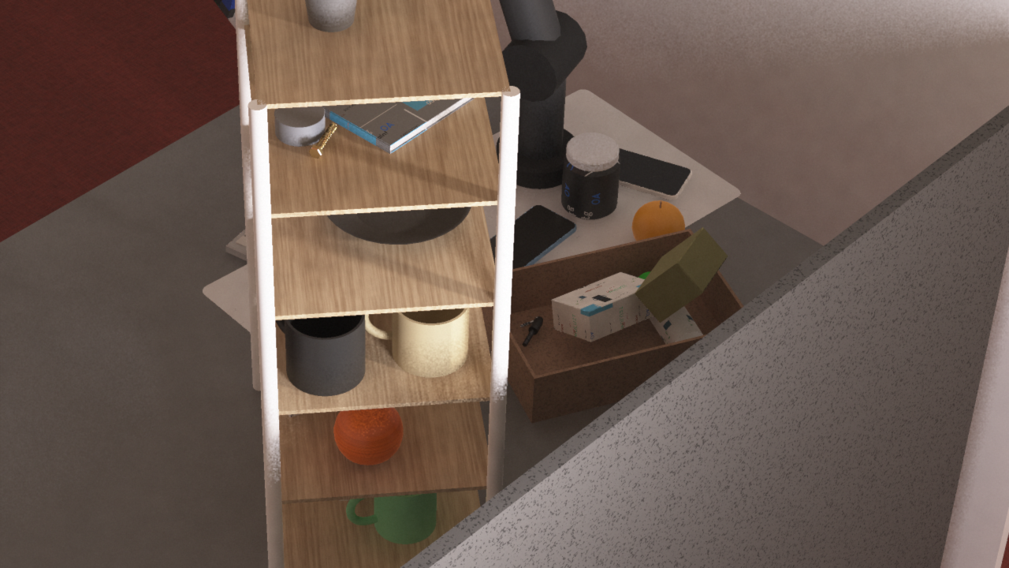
The image puts the block located at (681, 274) at a depth of 3.1 m.
By my estimate, the phone located at (652, 175) is 3.4 m from the camera.
The distance from the camera to pixel (825, 9) is 3.4 m.
The cylinder located at (299, 125) appears at a camera distance of 2.6 m.
The camera is separated from pixel (473, 405) by 2.9 m.
The distance from the camera to pixel (787, 219) is 3.7 m.
The range from the camera to pixel (237, 140) is 3.5 m.
